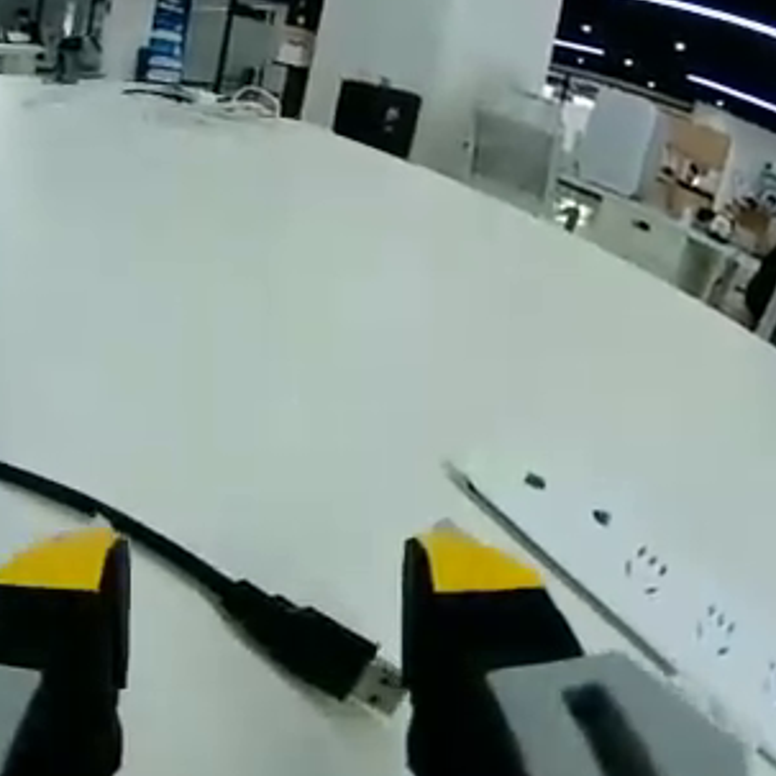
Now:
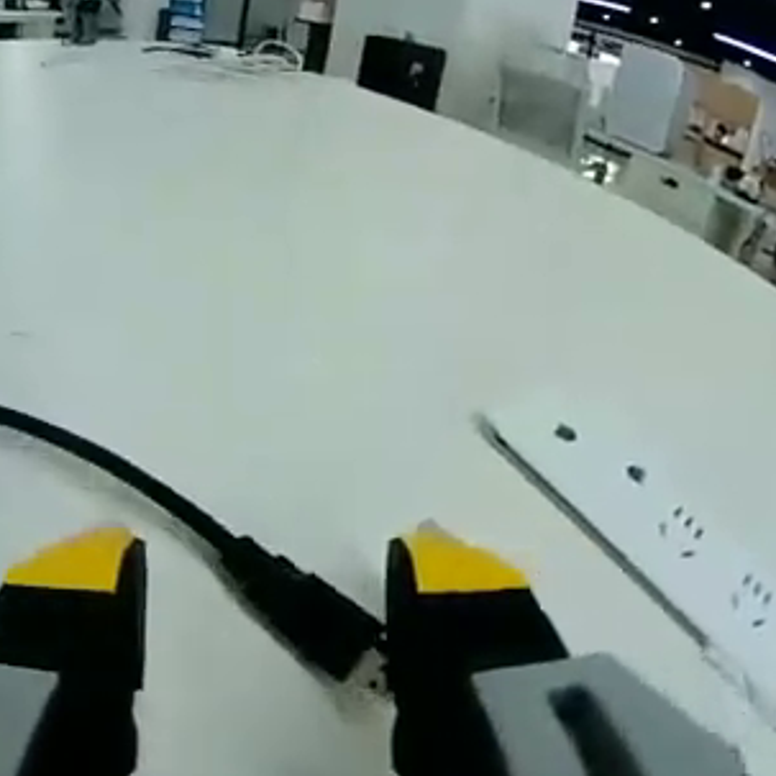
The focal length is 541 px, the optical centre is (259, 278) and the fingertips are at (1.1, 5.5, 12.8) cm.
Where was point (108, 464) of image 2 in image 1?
[97, 511]
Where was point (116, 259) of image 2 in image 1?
[102, 308]
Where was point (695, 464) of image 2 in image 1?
[664, 500]
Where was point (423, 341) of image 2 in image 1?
[398, 391]
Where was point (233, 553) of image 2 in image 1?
[231, 596]
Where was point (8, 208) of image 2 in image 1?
out of view
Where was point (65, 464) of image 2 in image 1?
[53, 507]
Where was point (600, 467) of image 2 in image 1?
[566, 511]
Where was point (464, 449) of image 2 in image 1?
[437, 494]
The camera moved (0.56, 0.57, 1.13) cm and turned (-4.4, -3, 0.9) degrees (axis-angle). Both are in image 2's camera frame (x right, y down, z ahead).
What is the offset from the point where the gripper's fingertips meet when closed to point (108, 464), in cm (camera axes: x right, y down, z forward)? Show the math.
In image 1: (97, 511)
Lens distortion: too large to triangulate
Depth ~ 14.1 cm
Right of the camera ~ -4.2 cm
Down from the camera ~ 5.2 cm
Offset = (right, down, depth) - fingertips = (-4.2, 5.2, 14.1) - (1.1, 5.5, 12.8) = (-5.3, -0.3, 1.3) cm
Would closing now pinch that exact spot? no
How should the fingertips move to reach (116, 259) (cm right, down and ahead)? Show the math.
In image 1: (102, 308)
Lens distortion: too large to triangulate
Depth ~ 25.9 cm
Right of the camera ~ -7.0 cm
Down from the camera ~ -0.9 cm
Offset = (right, down, depth) - fingertips = (-7.0, -0.9, 25.9) - (1.1, 5.5, 12.8) = (-8.1, -6.4, 13.1) cm
Would closing now pinch that exact spot? no
